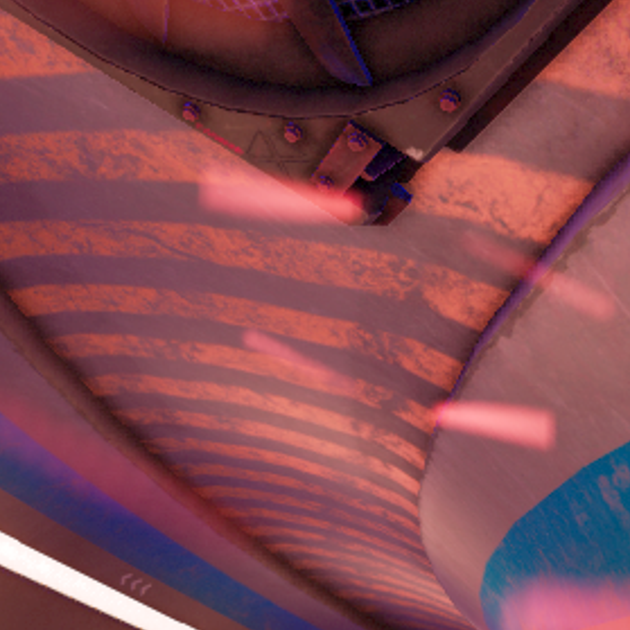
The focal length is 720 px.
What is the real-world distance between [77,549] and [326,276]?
1601 centimetres

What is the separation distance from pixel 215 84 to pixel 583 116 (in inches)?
114

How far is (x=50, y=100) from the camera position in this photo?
28.6 ft

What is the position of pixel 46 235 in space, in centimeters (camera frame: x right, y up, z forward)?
(-402, 120, 1167)

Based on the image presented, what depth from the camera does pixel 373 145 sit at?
5331mm

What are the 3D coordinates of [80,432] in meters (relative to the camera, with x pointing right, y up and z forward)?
(-5.34, -2.74, 17.58)

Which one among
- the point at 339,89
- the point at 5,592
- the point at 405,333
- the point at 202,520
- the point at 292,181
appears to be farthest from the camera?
the point at 202,520

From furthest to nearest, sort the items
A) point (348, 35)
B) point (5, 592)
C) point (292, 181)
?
point (5, 592) > point (292, 181) > point (348, 35)

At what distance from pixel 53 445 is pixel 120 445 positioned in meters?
1.52

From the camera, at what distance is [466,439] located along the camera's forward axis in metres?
9.16

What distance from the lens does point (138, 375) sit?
51.9 feet

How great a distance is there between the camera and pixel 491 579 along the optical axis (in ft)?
40.2

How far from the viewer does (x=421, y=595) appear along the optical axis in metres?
24.9

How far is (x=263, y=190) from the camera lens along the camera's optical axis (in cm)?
853

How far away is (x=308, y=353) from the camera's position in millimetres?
11667

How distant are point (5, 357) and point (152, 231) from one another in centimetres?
579

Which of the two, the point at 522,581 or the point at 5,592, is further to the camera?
the point at 5,592

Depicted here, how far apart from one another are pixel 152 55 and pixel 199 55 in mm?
371

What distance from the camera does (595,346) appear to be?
19.9ft

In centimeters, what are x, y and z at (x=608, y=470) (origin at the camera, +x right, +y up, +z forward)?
(298, -157, 695)

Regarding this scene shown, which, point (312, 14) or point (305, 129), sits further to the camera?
point (305, 129)

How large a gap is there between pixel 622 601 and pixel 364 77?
20.0ft
